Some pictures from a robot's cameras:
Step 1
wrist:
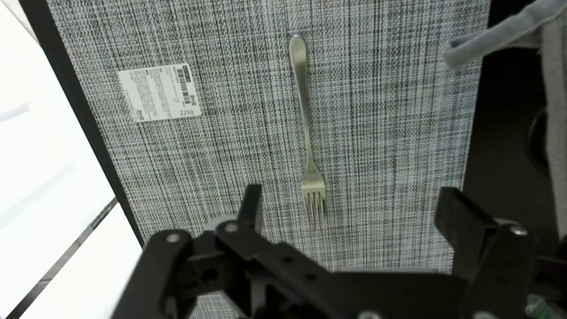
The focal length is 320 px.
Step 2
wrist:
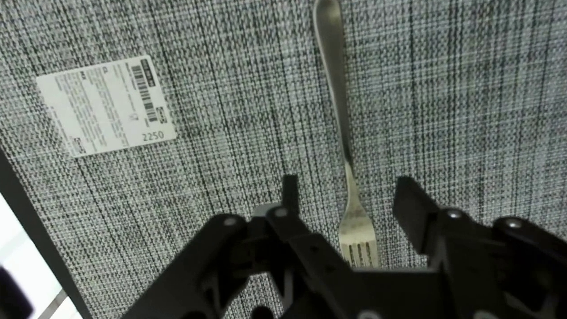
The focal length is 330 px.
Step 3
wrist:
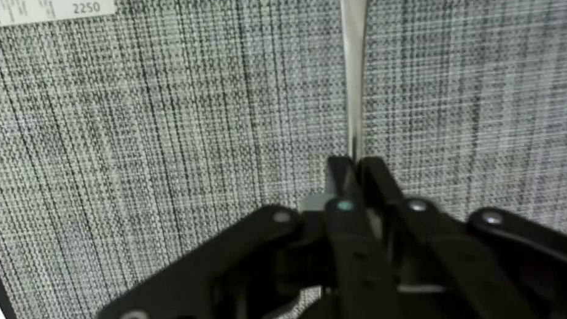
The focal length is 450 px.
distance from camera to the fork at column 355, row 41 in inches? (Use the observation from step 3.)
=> 5.8 in
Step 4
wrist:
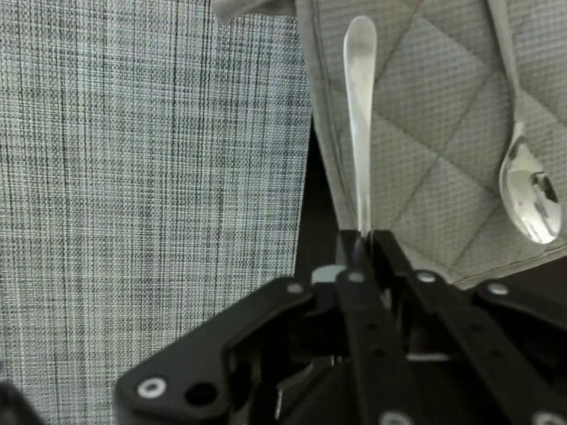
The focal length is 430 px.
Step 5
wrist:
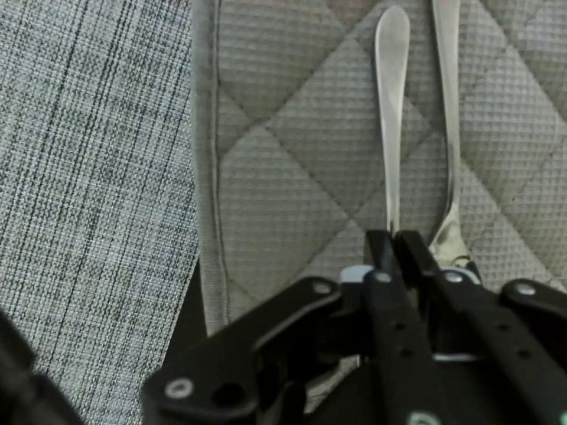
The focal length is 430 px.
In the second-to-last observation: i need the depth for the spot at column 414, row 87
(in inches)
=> 8.8 in
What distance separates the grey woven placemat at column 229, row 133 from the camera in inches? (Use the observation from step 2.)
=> 6.9 in
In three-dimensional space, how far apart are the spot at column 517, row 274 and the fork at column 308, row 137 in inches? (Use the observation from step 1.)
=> 8.1 in
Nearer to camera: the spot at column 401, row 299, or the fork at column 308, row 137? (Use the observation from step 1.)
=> the spot at column 401, row 299
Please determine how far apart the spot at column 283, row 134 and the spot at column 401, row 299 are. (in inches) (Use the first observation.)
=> 8.4 in
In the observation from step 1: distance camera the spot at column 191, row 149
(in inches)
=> 11.6 in
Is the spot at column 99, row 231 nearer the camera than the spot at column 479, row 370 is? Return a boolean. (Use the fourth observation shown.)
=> false
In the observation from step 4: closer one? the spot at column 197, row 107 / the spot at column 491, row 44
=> the spot at column 491, row 44
